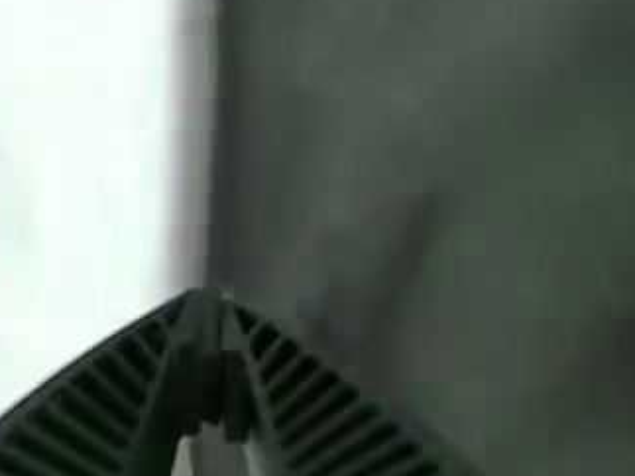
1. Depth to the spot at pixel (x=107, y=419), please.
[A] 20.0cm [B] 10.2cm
B
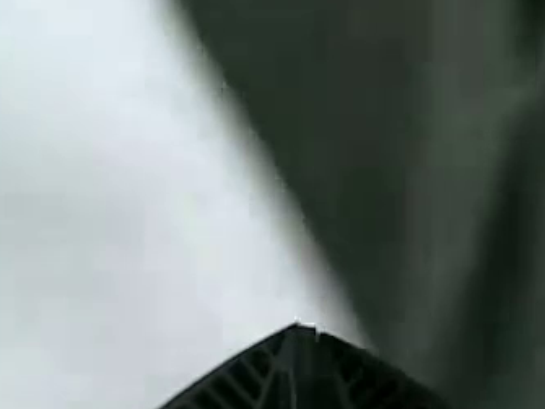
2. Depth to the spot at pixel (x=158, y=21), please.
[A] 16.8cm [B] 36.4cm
A
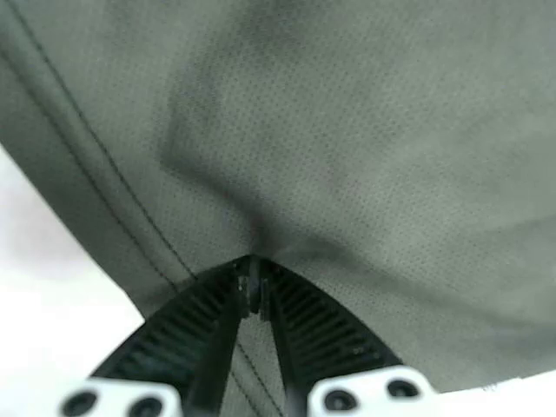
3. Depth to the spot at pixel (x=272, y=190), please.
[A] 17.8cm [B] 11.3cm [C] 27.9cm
B
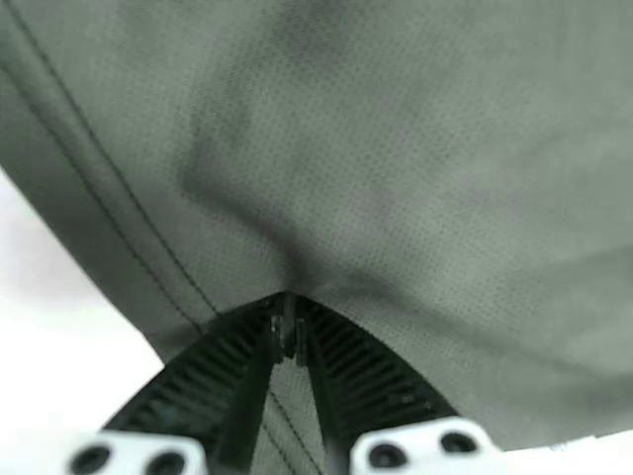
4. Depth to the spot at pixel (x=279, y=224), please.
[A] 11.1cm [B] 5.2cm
A
